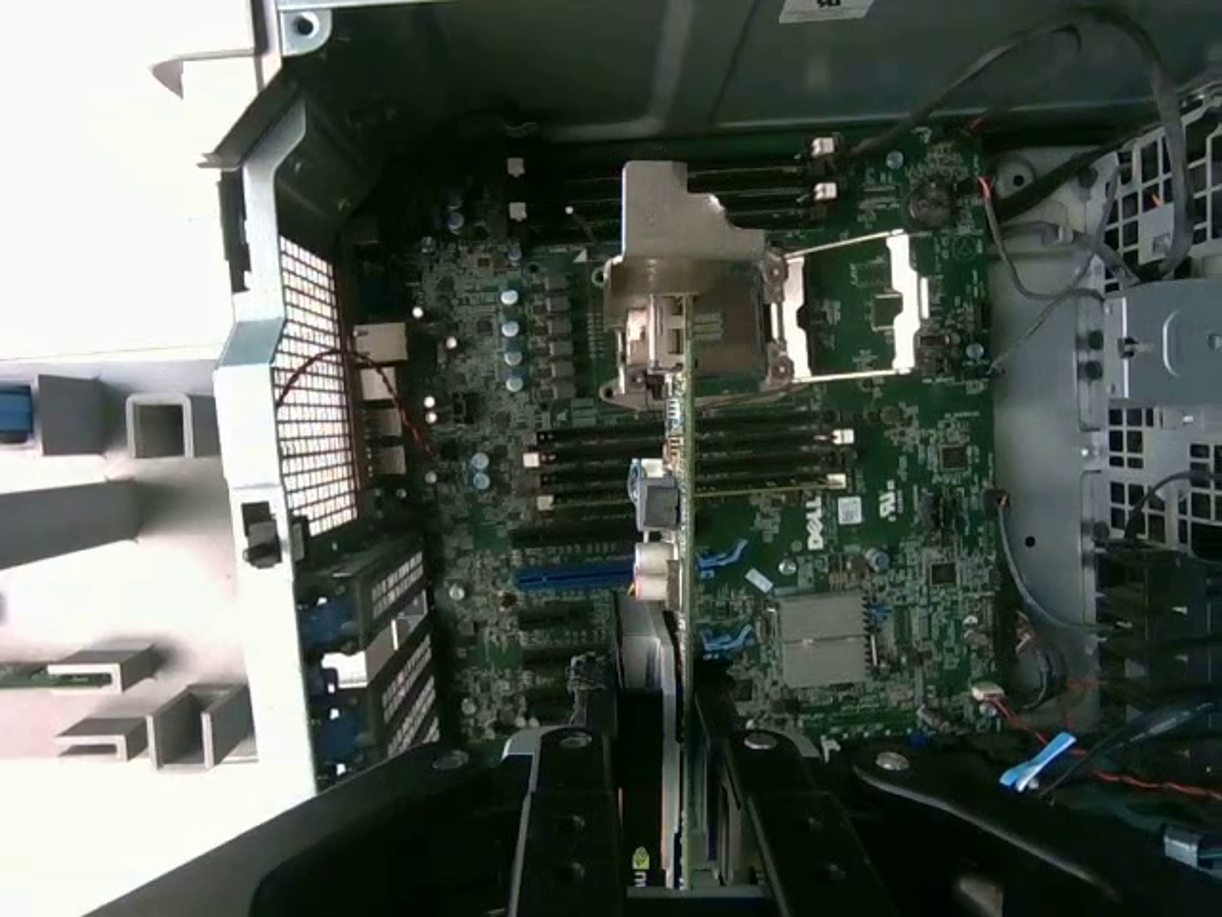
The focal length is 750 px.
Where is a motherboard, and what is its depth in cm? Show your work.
Pixel: (837, 457)
Edge pixels: (369, 463), (991, 430)
Size in pixels = √((991 - 369)² + (463 - 430)²) = 623 px
Real size ≈ 30.4 cm
Distance from the camera = focal length × real size / size in pixels = 750 × 30.4 / 623 = 36.6 cm
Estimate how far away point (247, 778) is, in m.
0.40
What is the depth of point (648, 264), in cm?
12.6
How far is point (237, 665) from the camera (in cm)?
39.0
